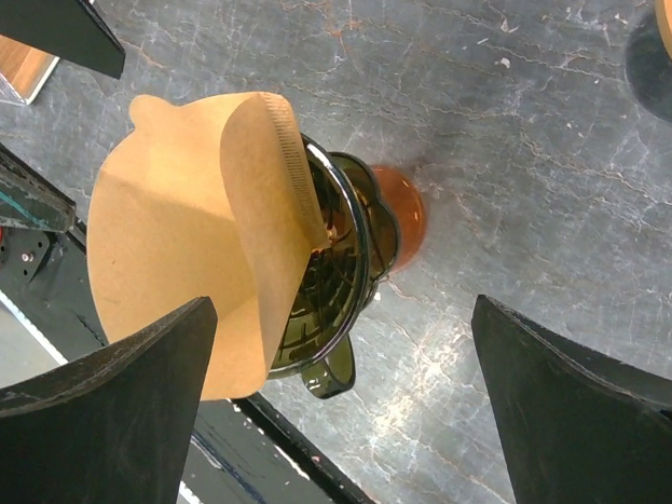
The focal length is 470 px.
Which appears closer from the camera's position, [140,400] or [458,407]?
[140,400]

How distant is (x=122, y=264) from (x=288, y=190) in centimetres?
7.1

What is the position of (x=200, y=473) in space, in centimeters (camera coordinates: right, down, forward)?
(-13.8, 22.4, 47.1)

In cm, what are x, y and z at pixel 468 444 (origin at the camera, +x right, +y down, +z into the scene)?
(11.0, 15.9, 37.9)

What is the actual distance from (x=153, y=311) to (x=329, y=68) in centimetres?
27.1

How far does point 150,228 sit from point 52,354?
44.4cm

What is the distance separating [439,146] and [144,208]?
0.25m

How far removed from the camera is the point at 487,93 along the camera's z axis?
1.118 ft

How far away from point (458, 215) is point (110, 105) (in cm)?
35.0

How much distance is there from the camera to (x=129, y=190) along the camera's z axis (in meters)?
0.17

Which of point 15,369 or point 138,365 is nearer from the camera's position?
point 138,365

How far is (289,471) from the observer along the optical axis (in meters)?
0.44

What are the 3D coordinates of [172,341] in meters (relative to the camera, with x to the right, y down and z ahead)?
(-0.040, 0.022, 0.114)

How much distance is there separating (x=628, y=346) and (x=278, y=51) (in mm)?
358

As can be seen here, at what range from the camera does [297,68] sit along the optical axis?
0.39m

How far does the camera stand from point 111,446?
86mm

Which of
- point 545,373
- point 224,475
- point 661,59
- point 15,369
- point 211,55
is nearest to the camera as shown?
point 545,373

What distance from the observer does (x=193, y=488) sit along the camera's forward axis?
0.48 metres

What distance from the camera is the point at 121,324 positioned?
0.603 ft

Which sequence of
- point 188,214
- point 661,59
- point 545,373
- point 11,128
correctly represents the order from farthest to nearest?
point 11,128
point 661,59
point 188,214
point 545,373

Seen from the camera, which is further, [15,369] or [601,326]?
[15,369]

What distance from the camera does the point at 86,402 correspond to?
7.8cm

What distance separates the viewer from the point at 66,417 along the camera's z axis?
72 millimetres
